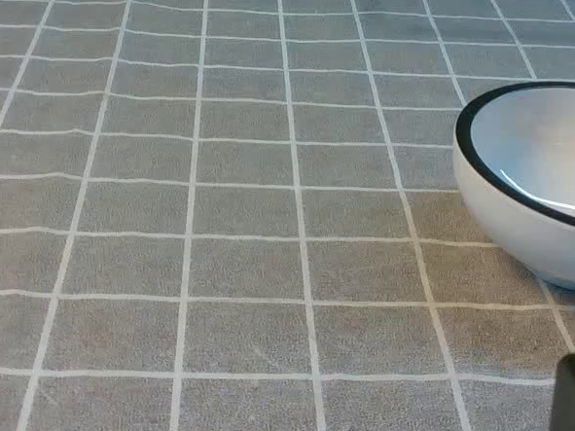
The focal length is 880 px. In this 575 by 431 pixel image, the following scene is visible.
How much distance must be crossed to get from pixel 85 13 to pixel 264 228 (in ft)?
0.77

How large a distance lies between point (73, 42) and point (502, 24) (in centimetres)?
26.9

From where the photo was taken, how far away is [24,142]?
416 mm

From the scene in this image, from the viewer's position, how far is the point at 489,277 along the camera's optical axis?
0.36 m

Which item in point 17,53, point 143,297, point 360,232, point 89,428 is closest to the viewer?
point 89,428

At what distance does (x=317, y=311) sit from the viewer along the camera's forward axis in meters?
0.34

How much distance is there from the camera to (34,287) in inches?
13.23

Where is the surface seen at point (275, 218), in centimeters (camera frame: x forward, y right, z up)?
(38.2, -0.5, -0.1)

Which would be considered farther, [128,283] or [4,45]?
[4,45]

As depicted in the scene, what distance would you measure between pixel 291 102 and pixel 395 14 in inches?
5.58

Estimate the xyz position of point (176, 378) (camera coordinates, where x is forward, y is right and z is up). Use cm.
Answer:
(30.4, -3.8, -5.6)

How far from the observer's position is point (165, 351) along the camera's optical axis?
31.4 centimetres

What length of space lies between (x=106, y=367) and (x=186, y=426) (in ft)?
0.13

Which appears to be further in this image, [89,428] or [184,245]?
[184,245]

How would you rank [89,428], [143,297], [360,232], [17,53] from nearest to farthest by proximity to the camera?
[89,428]
[143,297]
[360,232]
[17,53]

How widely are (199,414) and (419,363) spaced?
0.08 meters

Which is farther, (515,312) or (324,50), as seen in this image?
(324,50)

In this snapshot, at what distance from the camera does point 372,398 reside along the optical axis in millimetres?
304

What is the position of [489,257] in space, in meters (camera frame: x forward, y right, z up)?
(0.371, 0.085, -0.018)

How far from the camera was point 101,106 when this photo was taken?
1.469ft

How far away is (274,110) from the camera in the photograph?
459 mm

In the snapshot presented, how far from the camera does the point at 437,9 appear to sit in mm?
578

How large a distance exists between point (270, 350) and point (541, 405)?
0.315 ft
